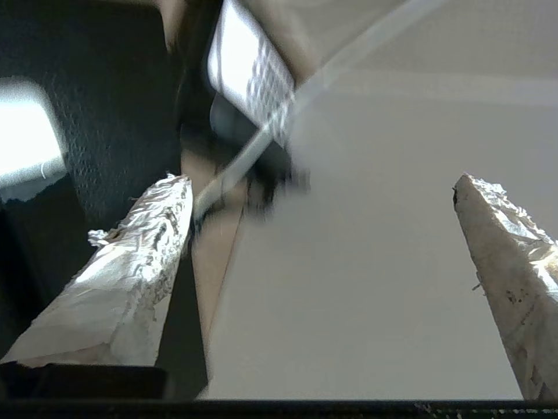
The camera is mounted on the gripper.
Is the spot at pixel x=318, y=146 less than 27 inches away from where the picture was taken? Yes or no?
Yes

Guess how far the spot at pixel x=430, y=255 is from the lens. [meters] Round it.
Maybe 0.44 meters.

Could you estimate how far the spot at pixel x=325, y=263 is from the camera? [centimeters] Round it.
Its depth is about 49 centimeters.

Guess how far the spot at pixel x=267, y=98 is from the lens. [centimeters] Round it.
I'd say 49 centimeters.

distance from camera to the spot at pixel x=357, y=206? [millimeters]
Maybe 490 millimeters.

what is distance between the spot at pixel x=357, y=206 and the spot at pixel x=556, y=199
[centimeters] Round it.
Approximately 22 centimeters.

